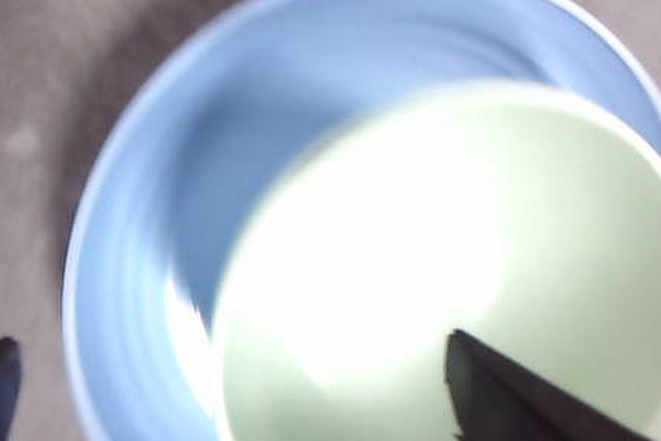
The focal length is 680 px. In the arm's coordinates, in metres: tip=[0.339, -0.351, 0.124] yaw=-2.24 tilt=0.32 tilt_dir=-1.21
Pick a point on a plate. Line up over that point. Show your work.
Plate: pixel (181, 173)
Going straight down, the gripper lands at: (191, 259)
Offset right in the image ~ -0.003 m
Offset up in the image ~ 0.028 m
Image right, in the arm's axes = (cos(yaw), sin(yaw)) = (cos(-2.24), sin(-2.24)) = (-0.620, -0.784)
Image up, in the arm's axes = (-sin(yaw), cos(yaw)) = (0.784, -0.620)
Move = offset right * image right + offset up * image up = -0.003 * (-0.620, -0.784) + 0.028 * (0.784, -0.620) = (0.024, -0.015) m
Goal = tip + move = (0.339, -0.351) + (0.024, -0.015) = (0.363, -0.366) m
Distance to move = sqrt(0.024**2 + (-0.015)**2) = 0.028 m
Lined up before moving (within 0.02 m)? 0.028 >= 0.02, so no
